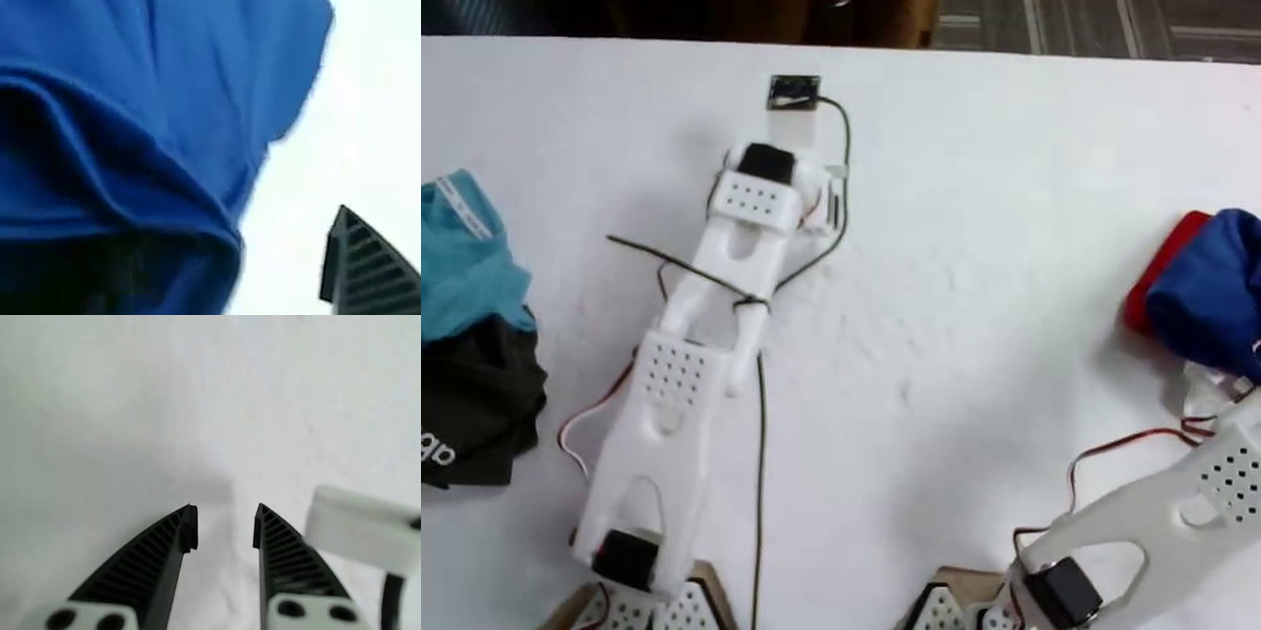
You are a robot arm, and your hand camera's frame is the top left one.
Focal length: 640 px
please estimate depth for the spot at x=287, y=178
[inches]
It's 8.4 inches away.
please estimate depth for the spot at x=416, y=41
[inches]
It's 8.5 inches away.
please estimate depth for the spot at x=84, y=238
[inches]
It's 4.7 inches away.
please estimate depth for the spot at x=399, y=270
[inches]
It's 4.4 inches away.
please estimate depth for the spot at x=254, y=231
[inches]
It's 8.4 inches away.
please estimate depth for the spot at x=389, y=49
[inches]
It's 8.4 inches away.
